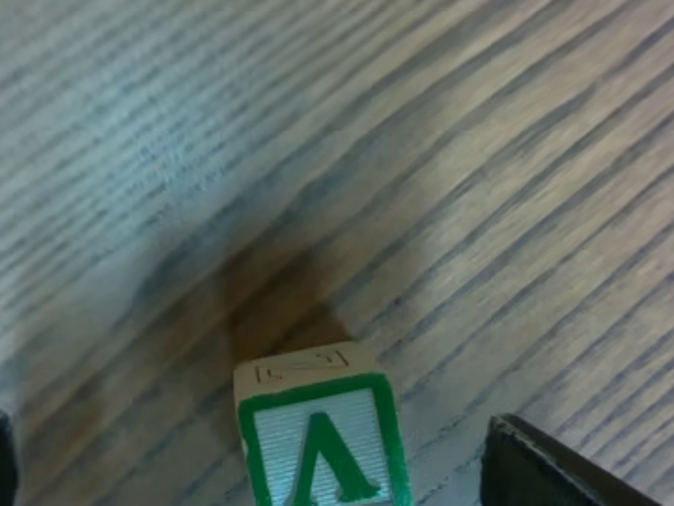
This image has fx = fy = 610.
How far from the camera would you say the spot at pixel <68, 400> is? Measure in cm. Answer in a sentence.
From where the picture was taken, the spot at pixel <68, 400> is about 13.6 centimeters away.
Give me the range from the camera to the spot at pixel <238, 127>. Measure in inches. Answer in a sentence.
In this image, the depth of the spot at pixel <238, 127> is roughly 5.6 inches.
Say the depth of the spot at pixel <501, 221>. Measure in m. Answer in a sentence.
In camera coordinates, the spot at pixel <501, 221> has a depth of 0.154 meters.
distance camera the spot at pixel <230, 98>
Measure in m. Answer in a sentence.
In camera coordinates, the spot at pixel <230, 98> has a depth of 0.141 meters.
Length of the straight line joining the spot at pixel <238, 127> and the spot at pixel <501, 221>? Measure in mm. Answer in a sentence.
The vector from the spot at pixel <238, 127> to the spot at pixel <501, 221> has a length of 67 millimeters.
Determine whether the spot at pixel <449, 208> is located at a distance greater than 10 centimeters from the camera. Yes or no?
Yes.
